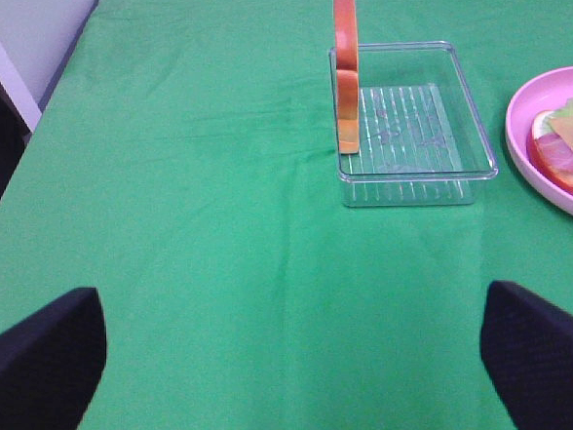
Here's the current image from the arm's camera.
Measure how much further back the point at (305, 59) is relative to the point at (521, 274).
0.189 meters
whats closer to the camera the point at (67, 255) or the point at (208, 88)
the point at (67, 255)
Looking at this photo, what's the depth of the point at (128, 101)?
0.555 meters
what is distance between the point at (408, 284) and the point at (128, 101)
0.374 meters
